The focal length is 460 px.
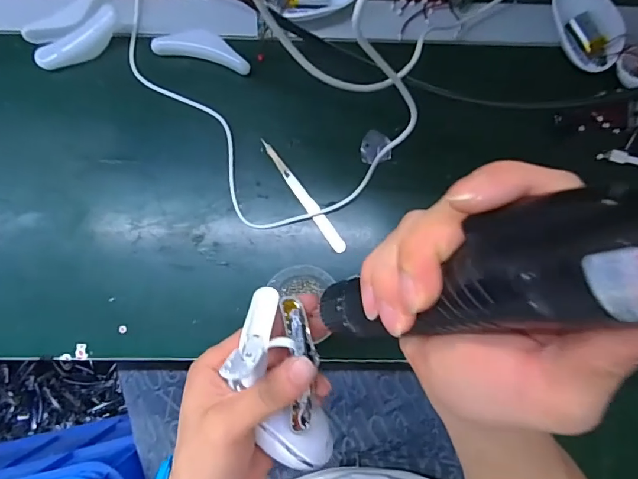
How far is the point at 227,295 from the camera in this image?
41.1 cm

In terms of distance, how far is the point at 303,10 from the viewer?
1.393ft

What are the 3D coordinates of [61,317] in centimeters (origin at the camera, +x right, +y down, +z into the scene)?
(-23.3, 7.1, 41.6)

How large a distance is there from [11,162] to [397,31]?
1.250 feet

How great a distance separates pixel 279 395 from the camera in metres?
0.268

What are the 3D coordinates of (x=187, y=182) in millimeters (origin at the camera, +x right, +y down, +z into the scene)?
(-123, -53, 431)

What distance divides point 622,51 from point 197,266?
0.430m

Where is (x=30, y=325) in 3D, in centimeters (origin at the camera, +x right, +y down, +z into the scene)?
(-26.0, 7.8, 41.3)

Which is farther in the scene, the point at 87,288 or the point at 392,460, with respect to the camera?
the point at 392,460

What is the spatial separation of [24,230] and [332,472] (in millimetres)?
395

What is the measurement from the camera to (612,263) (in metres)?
0.120

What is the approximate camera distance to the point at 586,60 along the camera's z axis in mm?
430

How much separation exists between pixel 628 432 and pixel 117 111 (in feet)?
4.146

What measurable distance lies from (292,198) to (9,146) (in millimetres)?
269

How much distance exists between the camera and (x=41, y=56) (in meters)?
0.419

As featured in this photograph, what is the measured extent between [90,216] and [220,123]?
149 mm

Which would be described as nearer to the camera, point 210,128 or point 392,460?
point 210,128

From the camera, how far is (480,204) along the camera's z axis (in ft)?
0.500

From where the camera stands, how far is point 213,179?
1.403ft

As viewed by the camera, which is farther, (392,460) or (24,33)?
(392,460)

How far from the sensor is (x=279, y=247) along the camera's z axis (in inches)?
16.61
